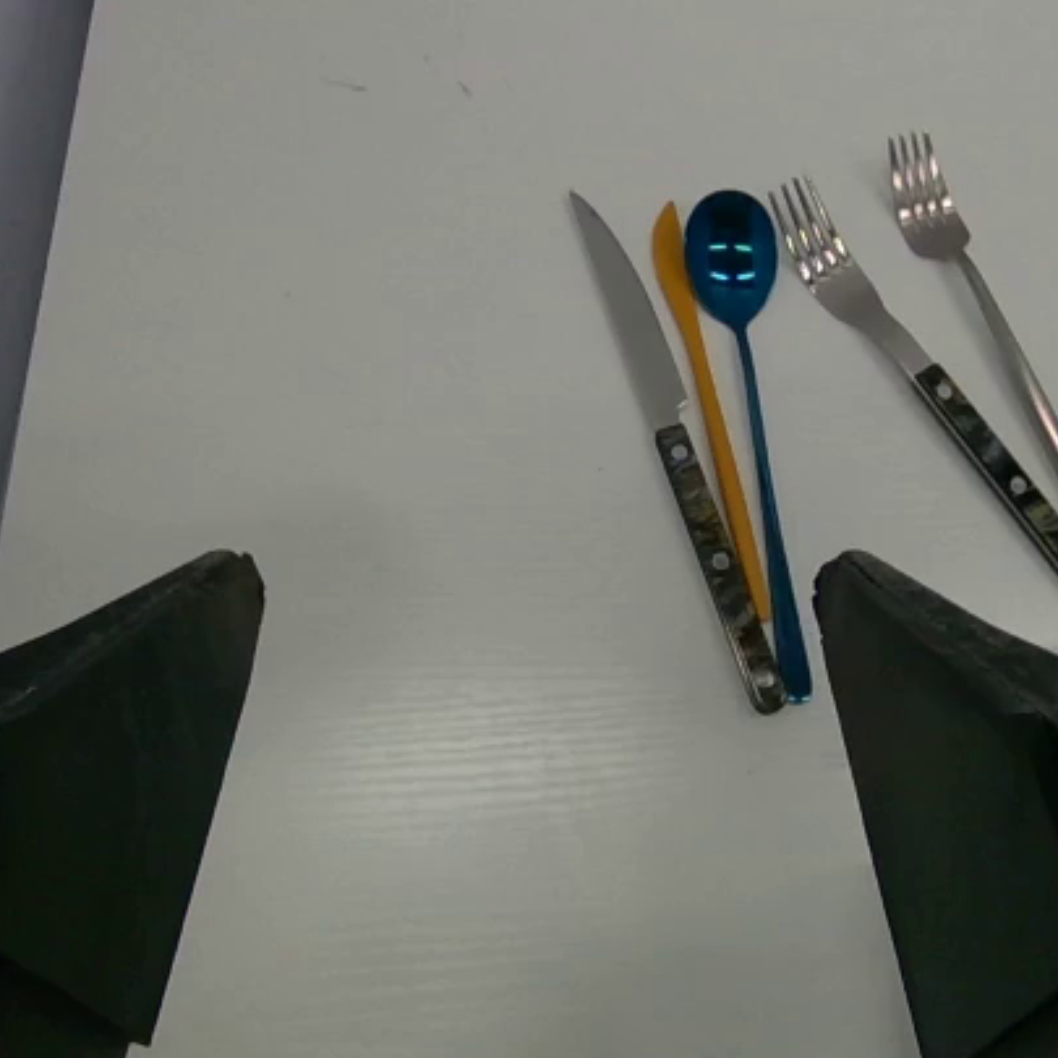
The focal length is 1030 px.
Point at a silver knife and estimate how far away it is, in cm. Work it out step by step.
Location: (659, 385)
Edges: (594, 209), (776, 710)
Size in the image = sqrt((776 - 594)**2 + (710 - 209)**2) = 533 px
Actual size ~ 22.3 cm
Depth = focal length * actual size / size in the image = 1030 * 22.3 / 533 = 43.1 cm
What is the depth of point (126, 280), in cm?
43.7
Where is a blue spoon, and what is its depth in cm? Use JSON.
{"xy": [730, 228], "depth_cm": 42.1}
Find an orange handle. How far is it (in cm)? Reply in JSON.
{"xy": [664, 239], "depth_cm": 44.2}
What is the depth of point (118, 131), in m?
0.466
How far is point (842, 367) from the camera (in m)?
0.422
